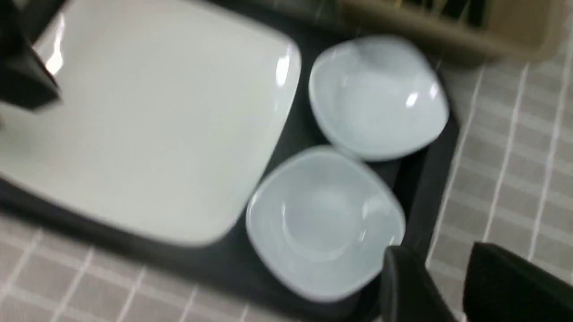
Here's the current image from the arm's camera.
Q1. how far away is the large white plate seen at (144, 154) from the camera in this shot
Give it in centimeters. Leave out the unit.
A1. 36.5

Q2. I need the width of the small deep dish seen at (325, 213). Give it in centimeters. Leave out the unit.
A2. 12.3

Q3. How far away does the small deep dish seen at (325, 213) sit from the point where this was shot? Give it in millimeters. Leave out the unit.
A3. 373

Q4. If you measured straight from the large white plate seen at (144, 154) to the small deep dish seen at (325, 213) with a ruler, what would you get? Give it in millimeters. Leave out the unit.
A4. 171

